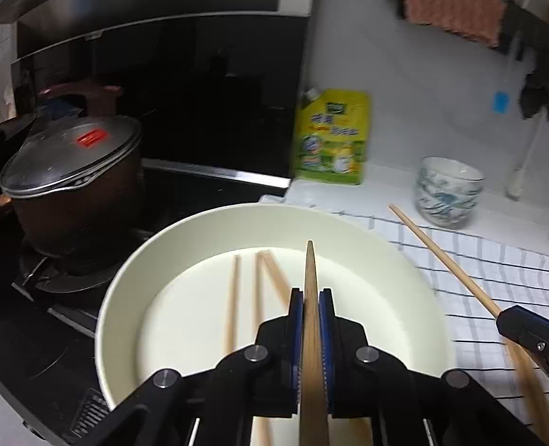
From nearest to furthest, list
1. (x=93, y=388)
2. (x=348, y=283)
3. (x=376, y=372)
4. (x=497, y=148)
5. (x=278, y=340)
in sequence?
(x=376, y=372), (x=278, y=340), (x=93, y=388), (x=348, y=283), (x=497, y=148)

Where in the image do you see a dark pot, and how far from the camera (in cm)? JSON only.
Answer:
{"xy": [73, 190], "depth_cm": 22.3}

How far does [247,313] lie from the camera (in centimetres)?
27.4

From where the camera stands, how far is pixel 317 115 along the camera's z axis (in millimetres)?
499

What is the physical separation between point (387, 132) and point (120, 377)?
0.546 m

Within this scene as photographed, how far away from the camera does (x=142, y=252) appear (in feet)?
0.834

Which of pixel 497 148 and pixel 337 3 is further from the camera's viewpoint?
pixel 497 148

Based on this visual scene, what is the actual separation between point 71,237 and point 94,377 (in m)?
0.142

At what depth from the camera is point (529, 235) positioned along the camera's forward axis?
450 millimetres

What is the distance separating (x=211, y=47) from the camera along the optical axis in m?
0.410

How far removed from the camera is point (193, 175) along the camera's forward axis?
1.777ft

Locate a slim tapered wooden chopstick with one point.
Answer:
[311, 381]

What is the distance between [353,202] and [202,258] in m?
0.286

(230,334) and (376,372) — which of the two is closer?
(376,372)

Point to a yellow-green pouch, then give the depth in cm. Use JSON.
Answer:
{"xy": [333, 138], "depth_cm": 50.9}

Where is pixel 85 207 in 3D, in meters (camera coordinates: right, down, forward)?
(-0.188, -0.015, 0.243)

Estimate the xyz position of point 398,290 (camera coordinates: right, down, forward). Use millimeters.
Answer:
(126, 70, 274)

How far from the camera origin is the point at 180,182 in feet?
1.700

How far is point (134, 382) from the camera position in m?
0.201

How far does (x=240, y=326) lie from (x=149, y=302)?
0.320ft
